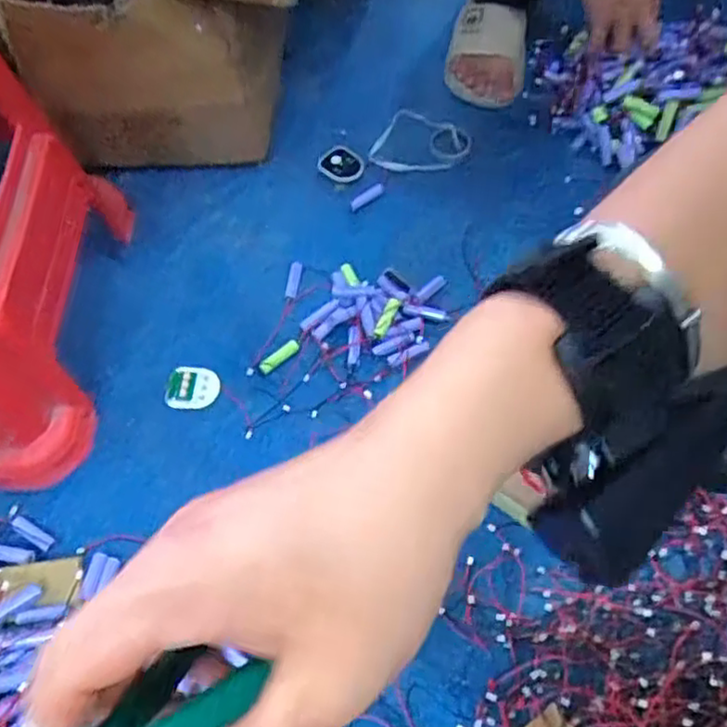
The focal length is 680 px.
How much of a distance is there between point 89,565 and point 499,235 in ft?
2.017

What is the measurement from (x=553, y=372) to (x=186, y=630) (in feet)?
0.363

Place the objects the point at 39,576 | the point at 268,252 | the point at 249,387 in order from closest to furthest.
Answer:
the point at 39,576 < the point at 249,387 < the point at 268,252

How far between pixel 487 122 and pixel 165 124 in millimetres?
432

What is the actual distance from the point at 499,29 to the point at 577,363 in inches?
34.67

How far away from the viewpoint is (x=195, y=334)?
82.5 centimetres

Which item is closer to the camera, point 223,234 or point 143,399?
point 143,399

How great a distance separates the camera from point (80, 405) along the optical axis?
719mm

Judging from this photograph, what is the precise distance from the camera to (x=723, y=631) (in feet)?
2.000

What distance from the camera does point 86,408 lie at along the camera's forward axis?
28.66 inches

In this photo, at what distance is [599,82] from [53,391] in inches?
30.23

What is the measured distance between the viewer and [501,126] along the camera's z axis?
94.1cm

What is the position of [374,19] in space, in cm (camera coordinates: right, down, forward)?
(1.6, -50.5, 100.1)

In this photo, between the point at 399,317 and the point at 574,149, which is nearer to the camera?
the point at 399,317

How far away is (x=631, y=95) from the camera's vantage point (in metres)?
0.892

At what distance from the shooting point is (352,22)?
100.5 centimetres

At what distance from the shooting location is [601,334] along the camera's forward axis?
0.181 metres

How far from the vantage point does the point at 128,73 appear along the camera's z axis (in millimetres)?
773

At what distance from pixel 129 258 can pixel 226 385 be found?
0.724 ft

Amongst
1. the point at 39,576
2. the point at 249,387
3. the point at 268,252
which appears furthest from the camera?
the point at 268,252

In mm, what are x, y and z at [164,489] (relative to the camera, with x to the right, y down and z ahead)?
(-210, 132, 721)

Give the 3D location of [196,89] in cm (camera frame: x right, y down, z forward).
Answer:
(-20.1, -32.9, 81.9)
